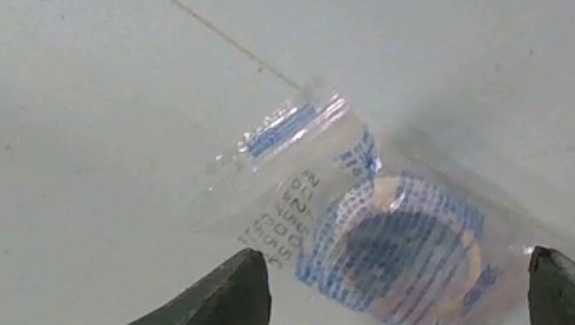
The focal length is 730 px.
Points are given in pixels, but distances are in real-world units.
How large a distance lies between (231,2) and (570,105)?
8.1 cm

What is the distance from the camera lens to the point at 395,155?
0.564 feet

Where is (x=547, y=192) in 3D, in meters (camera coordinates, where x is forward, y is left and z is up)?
(0.172, -0.064, -0.007)

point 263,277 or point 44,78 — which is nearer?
point 263,277

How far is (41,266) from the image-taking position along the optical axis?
0.19 meters

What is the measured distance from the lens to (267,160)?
0.17 metres

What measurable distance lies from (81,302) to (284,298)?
51 millimetres

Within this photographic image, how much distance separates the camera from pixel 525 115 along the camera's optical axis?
0.545 ft

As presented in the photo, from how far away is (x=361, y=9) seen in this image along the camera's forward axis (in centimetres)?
16.2

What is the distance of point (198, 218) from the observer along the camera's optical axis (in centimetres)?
18.2

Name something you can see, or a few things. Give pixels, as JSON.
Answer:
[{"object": "clear crinkly plastic packet", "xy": [383, 246]}]

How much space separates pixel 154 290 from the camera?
7.46 inches

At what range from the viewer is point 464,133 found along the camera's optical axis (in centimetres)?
16.9

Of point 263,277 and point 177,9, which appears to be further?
point 177,9

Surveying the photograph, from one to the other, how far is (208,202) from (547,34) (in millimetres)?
89

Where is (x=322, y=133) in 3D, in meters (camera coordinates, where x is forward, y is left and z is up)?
(0.171, -0.009, 0.007)
